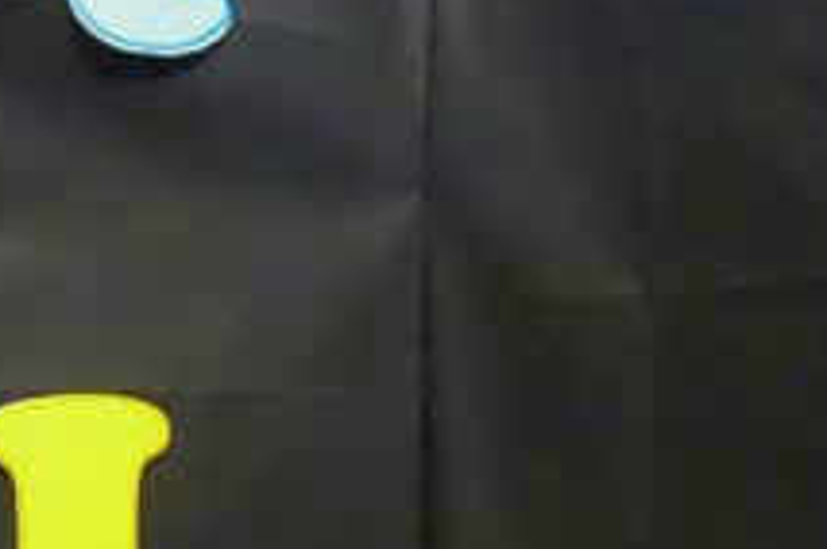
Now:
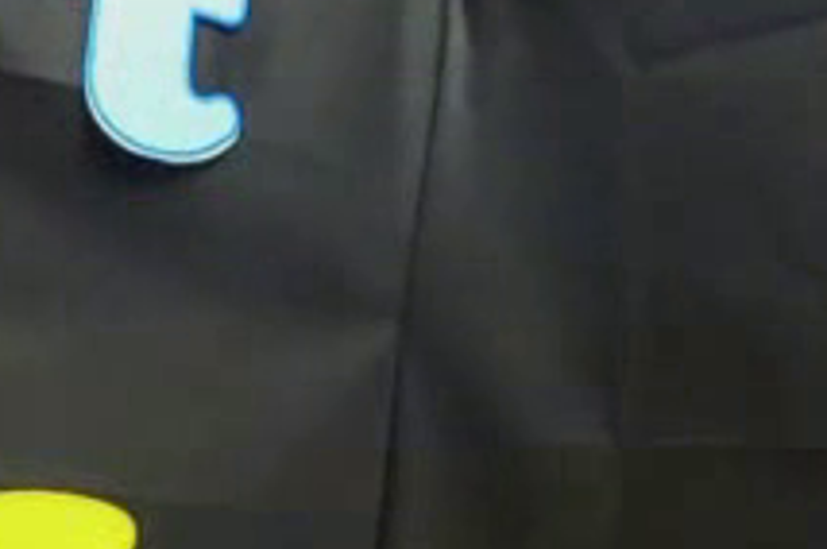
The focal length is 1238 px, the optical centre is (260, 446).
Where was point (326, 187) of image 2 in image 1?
[331, 65]
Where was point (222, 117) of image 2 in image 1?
[212, 7]
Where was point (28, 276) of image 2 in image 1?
[34, 184]
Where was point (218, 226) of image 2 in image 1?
[224, 115]
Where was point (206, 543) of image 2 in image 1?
[245, 431]
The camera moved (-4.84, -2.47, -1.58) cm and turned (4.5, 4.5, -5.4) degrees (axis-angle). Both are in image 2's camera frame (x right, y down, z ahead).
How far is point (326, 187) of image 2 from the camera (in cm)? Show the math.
In image 1: (331, 65)
Lens distortion: too large to triangulate
Depth by eye ≈ 105.3 cm
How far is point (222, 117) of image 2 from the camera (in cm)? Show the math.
In image 1: (212, 7)
Lens distortion: too large to triangulate
Depth by eye ≈ 100.7 cm
